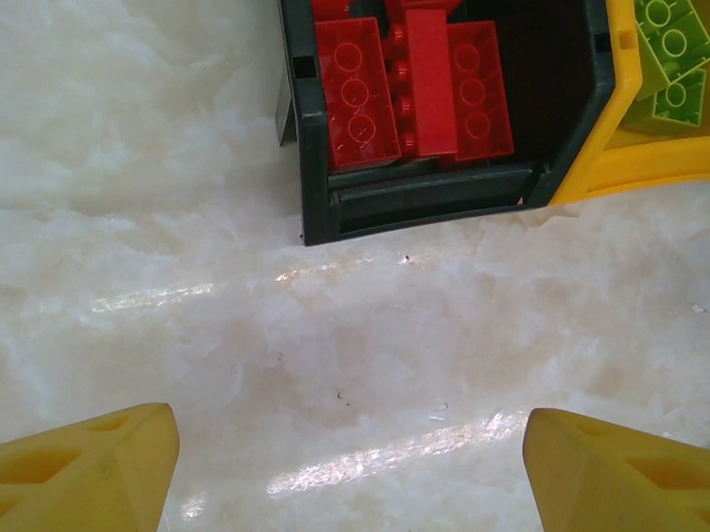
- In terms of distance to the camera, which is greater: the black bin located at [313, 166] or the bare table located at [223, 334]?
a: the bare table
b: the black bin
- a
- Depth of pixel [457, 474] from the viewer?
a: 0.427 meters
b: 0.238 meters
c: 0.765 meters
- b
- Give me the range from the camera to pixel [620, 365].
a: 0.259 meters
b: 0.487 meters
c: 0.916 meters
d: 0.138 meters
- a
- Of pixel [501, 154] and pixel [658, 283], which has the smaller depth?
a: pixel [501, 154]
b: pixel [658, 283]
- a
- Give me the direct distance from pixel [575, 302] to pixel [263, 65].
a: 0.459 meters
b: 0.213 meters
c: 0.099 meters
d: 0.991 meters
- b
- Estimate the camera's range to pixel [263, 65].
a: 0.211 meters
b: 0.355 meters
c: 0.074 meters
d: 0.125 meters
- a
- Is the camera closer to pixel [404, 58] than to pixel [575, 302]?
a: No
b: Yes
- b
